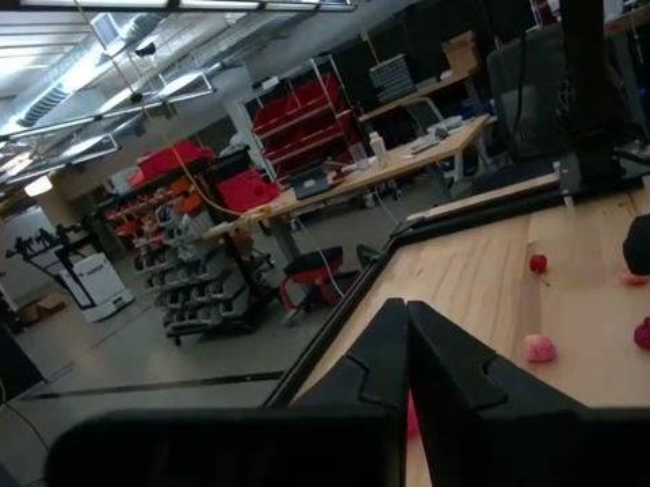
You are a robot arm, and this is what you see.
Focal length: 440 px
What's the camera depth reading for the point at (91, 104)? Around 540cm.
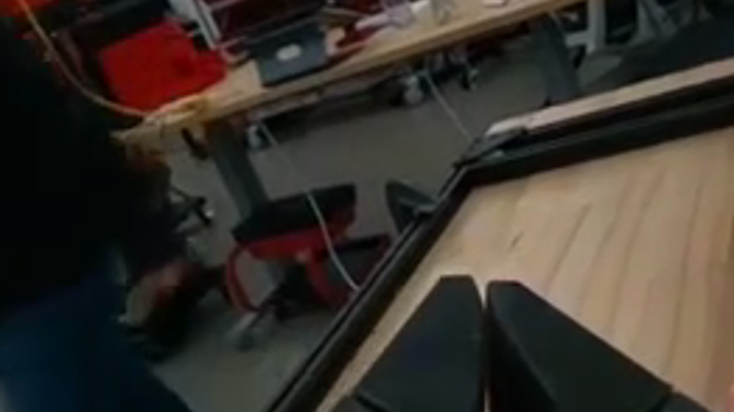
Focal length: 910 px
What's the camera depth reading for the point at (331, 155)? Around 428cm.
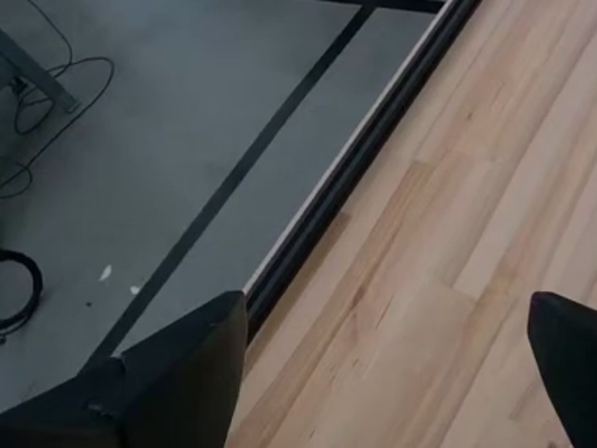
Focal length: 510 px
What's the camera depth reading for the point at (422, 400)? Around 36cm.
